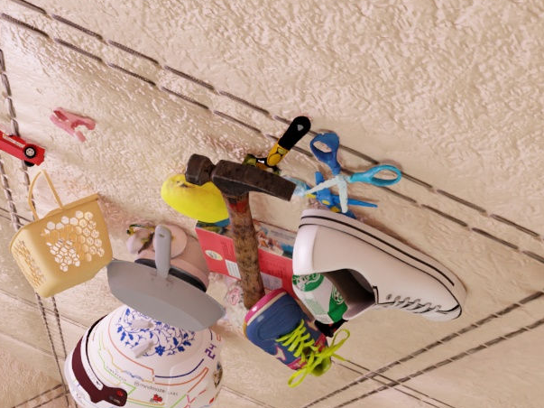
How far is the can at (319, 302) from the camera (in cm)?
108.0
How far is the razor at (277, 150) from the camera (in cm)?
84.7
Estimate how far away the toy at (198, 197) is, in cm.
102.8
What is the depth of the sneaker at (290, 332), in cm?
116.8
